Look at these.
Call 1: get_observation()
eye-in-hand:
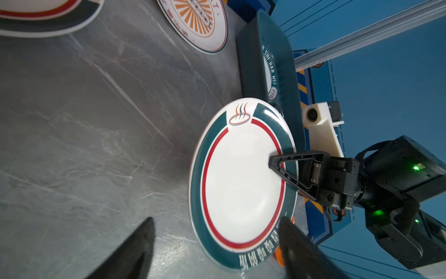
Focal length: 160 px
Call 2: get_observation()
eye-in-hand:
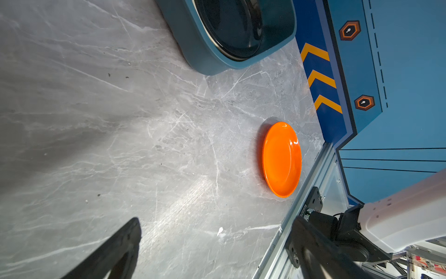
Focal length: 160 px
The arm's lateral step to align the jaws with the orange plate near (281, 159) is 0.152 m to the right.
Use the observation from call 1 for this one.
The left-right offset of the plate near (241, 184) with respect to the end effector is 0.031 m to the right.
